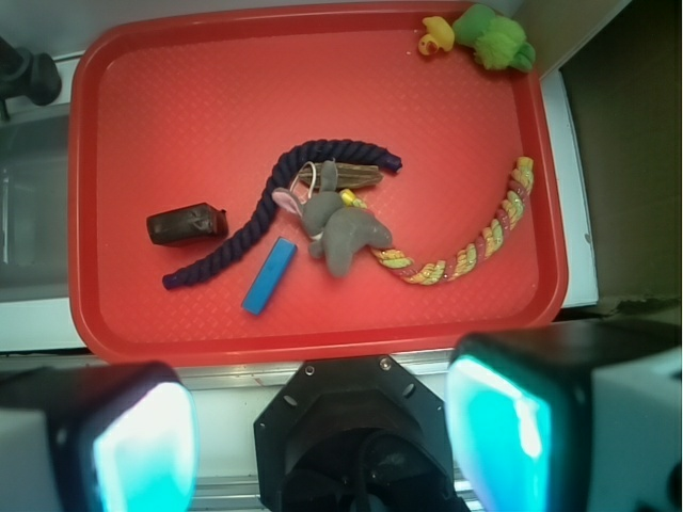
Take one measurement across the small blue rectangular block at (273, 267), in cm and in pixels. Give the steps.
Physical size ≈ 6.3 cm
Endpoints: (250, 310), (289, 241)
Apparent size = sqrt((289 - 250)^2 + (310 - 241)^2) = 79 px
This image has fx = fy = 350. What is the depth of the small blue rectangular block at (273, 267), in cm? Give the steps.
Distance = focal length * physical size / apparent size = 350 * 6.3 / 79 = 27.9 cm
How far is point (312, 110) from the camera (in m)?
0.304
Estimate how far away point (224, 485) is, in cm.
28.7
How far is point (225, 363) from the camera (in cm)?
28.0
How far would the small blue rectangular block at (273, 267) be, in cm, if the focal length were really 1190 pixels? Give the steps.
Distance = focal length * physical size / apparent size = 1190 * 6.3 / 79 = 94.9 cm
